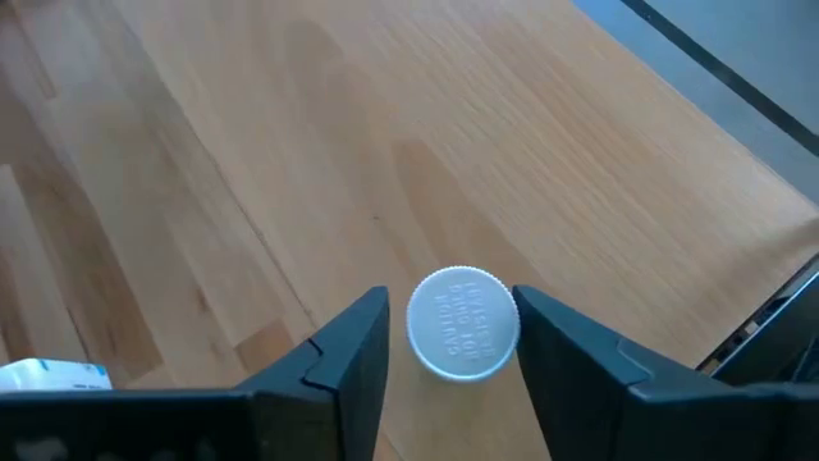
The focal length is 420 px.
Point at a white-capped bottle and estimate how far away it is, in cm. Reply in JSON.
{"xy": [461, 322], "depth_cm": 9.7}
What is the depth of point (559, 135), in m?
0.19
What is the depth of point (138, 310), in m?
0.30
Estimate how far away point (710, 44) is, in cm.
145.5
